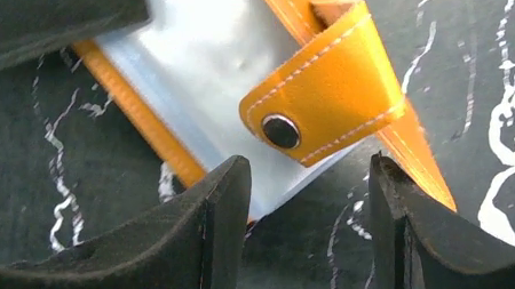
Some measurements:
**Fingertips: closer than 30 mm to the card holder near <262, 32>?**
no

